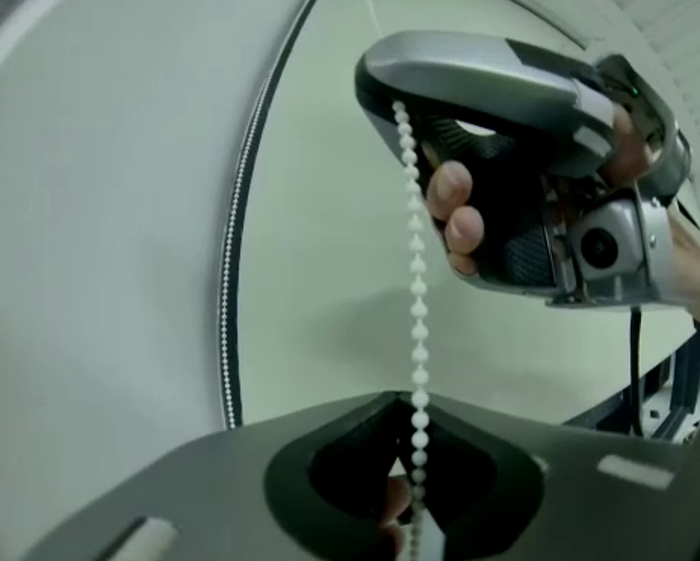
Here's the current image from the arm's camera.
The surface at (563, 278) sits deeper in the scene than the surface at (516, 115), by 2.4 centimeters.
The straight-line distance between the surface at (548, 253) and the surface at (434, 92) is 8.9 centimeters.
The surface at (514, 259) lies at roughly 9.0 centimeters from the camera.
